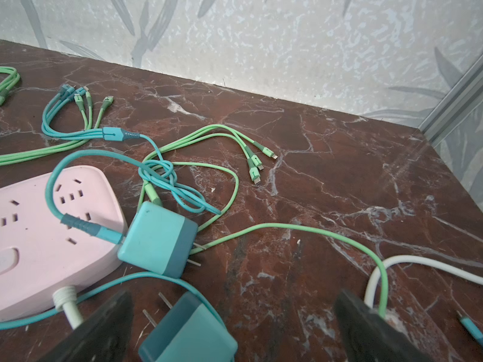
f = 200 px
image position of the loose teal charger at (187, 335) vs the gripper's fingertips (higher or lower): Lower
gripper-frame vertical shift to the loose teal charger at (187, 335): Down 4.3 cm
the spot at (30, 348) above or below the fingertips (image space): Below
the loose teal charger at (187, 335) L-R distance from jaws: Left 2.5 cm
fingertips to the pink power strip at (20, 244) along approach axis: 4.6 cm
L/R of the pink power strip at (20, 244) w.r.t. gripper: Left
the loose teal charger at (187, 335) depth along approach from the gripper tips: 0.9 cm
